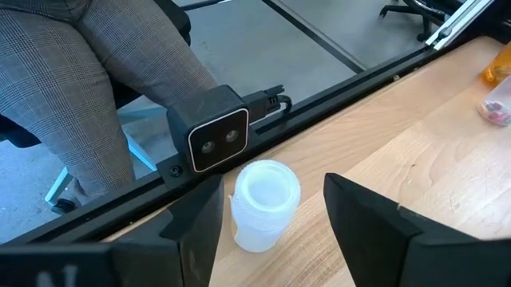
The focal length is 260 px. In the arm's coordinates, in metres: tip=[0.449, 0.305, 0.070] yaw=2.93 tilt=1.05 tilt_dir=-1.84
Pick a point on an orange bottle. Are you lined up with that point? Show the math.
Orange bottle: pixel (496, 72)
Where the gripper would land, going straight down: (273, 202)
Gap right in the picture ≈ 0.264 m
Gap up in the picture ≈ 0.188 m
Picture right, in the arm's axes = (cos(yaw), sin(yaw)) = (cos(2.93), sin(2.93)) = (-0.978, 0.210)
Picture up, in the arm's axes = (-sin(yaw), cos(yaw)) = (-0.210, -0.978)
Move = gap right · picture right + gap up · picture up = 0.264 · (-0.978, 0.210) + 0.188 · (-0.210, -0.978) = (-0.298, -0.128) m
Target = tip + move = (0.449, 0.305) + (-0.298, -0.128) = (0.151, 0.177) m
Length of the move = √((-0.298)² + (-0.128)²) = 0.324 m
Lined up (within 0.02 m)? 0.324 ≥ 0.02, so no
